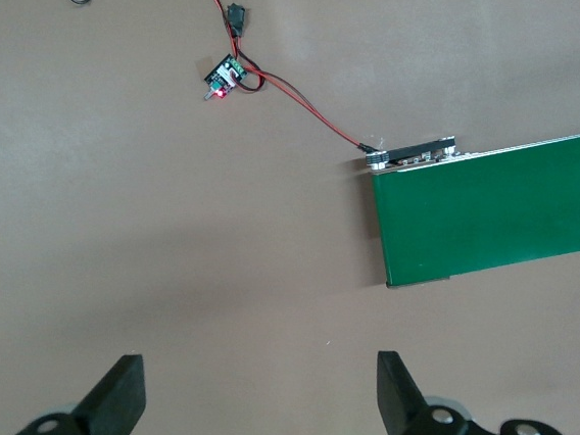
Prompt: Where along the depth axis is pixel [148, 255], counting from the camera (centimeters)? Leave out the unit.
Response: 58.5

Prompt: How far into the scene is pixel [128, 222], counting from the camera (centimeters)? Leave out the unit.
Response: 57.5

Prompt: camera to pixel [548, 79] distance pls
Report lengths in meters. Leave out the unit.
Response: 0.537

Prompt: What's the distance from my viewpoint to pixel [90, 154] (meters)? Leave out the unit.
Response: 0.555

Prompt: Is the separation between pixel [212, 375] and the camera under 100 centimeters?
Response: Yes.

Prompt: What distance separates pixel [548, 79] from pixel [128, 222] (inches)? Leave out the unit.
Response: 24.6

